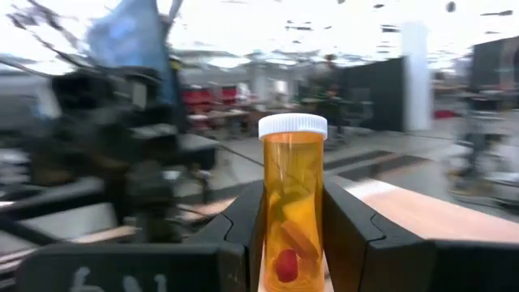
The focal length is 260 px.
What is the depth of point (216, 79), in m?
5.42
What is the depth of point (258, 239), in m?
0.08
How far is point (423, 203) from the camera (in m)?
0.35
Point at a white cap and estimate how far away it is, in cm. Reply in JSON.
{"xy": [284, 122], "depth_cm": 9.8}
